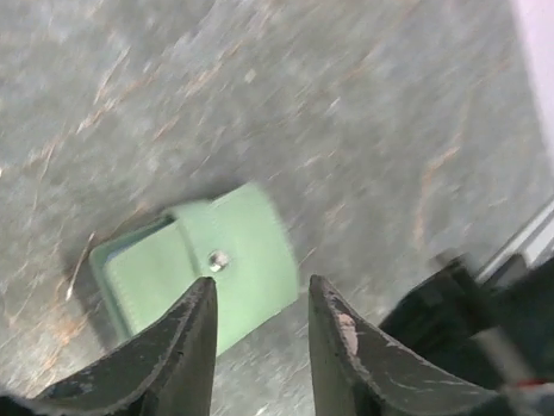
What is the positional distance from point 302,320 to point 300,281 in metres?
0.024

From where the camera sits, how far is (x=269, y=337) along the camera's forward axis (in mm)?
309

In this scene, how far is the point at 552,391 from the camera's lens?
3.3 cm

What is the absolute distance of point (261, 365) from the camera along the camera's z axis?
0.302 meters

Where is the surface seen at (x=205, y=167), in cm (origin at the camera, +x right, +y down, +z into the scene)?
(-4.0, -2.3, 29.0)

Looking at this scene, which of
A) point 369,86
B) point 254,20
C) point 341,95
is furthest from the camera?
point 369,86

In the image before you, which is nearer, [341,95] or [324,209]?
[324,209]

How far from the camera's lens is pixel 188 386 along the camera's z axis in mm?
82

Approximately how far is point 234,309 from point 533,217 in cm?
47.0

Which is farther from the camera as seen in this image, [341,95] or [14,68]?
[341,95]

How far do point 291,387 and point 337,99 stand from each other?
0.665 ft

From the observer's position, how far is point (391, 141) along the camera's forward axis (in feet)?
1.375

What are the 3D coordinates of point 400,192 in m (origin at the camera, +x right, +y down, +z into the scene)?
(0.101, -0.012, 0.422)

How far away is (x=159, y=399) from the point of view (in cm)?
6.6

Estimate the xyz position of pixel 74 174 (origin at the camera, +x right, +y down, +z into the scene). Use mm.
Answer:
(-94, -15, 238)

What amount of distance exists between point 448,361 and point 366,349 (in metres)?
0.183

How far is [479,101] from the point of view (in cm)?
54.1

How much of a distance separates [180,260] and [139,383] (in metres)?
0.170

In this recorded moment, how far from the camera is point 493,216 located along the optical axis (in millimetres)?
534

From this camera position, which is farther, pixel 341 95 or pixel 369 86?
pixel 369 86

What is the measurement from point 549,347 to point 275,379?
15.3 centimetres

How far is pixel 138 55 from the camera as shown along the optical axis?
0.269 meters

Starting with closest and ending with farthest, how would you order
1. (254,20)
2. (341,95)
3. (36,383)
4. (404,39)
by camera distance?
(36,383)
(254,20)
(341,95)
(404,39)
